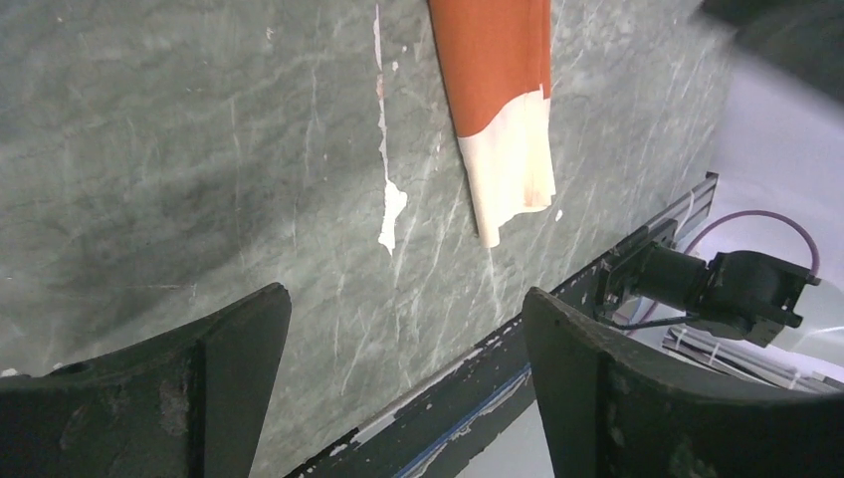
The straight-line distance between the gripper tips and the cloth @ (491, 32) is 13.8 cm.
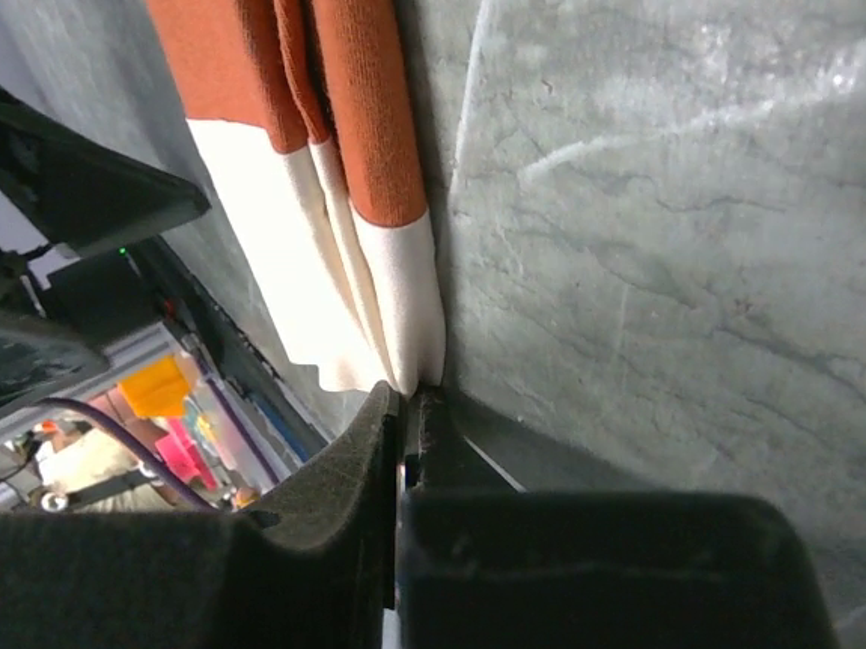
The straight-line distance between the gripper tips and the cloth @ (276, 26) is 8.2 cm.
